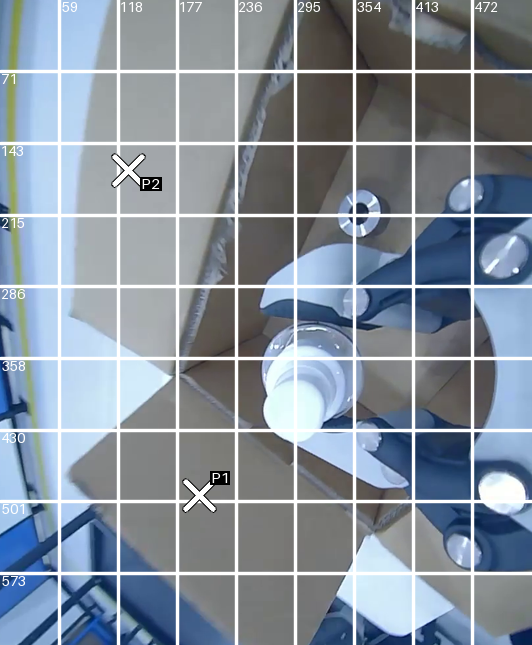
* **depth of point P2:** 24.7 cm.
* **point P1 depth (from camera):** 24.8 cm.
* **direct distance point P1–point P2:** 26.0 cm.
